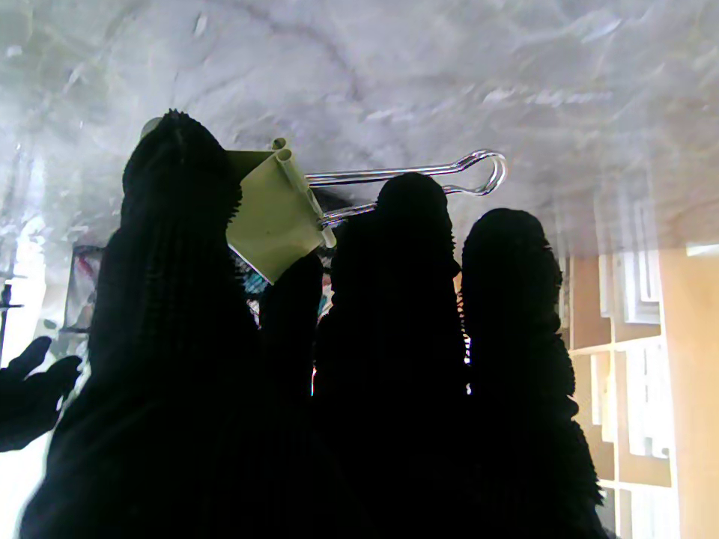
- Let me know the depth of the spot at pixel <52, 153>. [cm] Use a full sentence.
- Seen from the camera, the spot at pixel <52, 153> lies at a depth of 21.0 cm.
- Let me know the depth of the spot at pixel <583, 260>. [cm] Use a full sentence.
- Seen from the camera, the spot at pixel <583, 260> lies at a depth of 44.4 cm.
- Let me know the depth of the spot at pixel <528, 227>. [cm] Use a full sentence.
- Seen from the camera, the spot at pixel <528, 227> lies at a depth of 10.6 cm.
- Let me know the depth of the spot at pixel <649, 416>. [cm] Use a full sentence.
- Seen from the camera, the spot at pixel <649, 416> lies at a depth of 36.6 cm.
- Let me know the depth of the spot at pixel <358, 153>. [cm] Use a full sentence.
- Seen from the camera, the spot at pixel <358, 153> lies at a depth of 20.5 cm.
- Let me know the depth of the spot at pixel <632, 428>. [cm] Use a full sentence.
- Seen from the camera, the spot at pixel <632, 428> lies at a depth of 37.0 cm.
